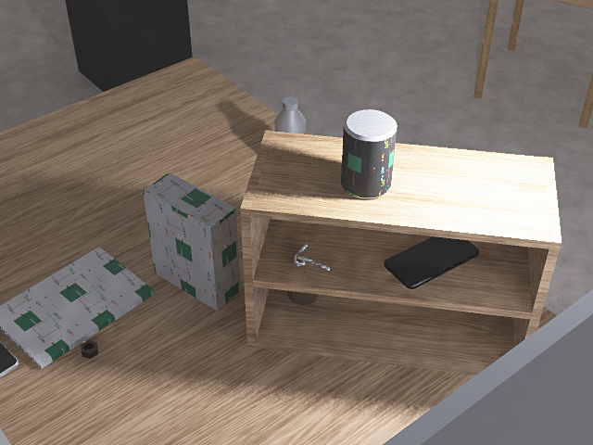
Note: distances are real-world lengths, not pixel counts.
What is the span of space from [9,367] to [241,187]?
0.58 m

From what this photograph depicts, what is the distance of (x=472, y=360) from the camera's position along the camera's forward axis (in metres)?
1.39

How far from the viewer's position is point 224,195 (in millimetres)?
1724

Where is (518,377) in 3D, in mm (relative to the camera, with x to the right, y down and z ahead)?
(202, 141, 786)

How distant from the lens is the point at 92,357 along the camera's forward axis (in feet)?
4.63

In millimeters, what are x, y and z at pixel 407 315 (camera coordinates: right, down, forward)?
(188, 158, 1465)

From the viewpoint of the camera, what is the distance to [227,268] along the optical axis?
145.7cm

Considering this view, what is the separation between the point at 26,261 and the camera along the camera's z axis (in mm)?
1580

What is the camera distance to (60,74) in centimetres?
321.0

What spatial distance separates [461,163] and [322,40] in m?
2.19

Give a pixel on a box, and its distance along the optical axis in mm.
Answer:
[194, 239], 1411 mm

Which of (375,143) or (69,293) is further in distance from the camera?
(69,293)

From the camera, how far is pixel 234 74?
321.4cm

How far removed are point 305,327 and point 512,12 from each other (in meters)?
2.54

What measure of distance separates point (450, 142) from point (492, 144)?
13.9 cm

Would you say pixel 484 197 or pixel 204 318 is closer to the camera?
pixel 484 197

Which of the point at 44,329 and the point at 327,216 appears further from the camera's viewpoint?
the point at 44,329

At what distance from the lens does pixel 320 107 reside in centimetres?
305.5
